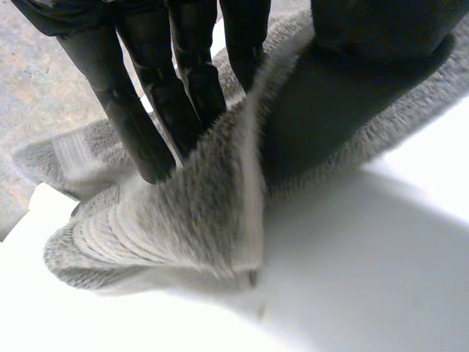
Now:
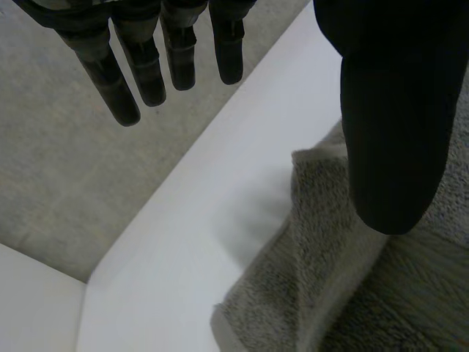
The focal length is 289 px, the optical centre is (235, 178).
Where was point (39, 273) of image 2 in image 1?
out of view
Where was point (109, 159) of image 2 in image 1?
[33, 120]
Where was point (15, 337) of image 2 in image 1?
out of view
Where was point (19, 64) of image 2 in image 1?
out of view
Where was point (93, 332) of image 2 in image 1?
out of view
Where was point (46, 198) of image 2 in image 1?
out of view
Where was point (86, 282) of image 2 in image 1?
[2, 241]
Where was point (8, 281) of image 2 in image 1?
out of view
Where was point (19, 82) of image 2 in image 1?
out of view
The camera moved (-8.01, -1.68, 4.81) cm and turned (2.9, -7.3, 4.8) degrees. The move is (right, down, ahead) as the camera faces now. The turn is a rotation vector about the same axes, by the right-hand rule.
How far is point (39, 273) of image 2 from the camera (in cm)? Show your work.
In image 1: out of view, so can't triangulate
Estimated depth ≈ 49.5 cm
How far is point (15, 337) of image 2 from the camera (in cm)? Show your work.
In image 1: out of view, so can't triangulate
Estimated depth ≈ 36.2 cm
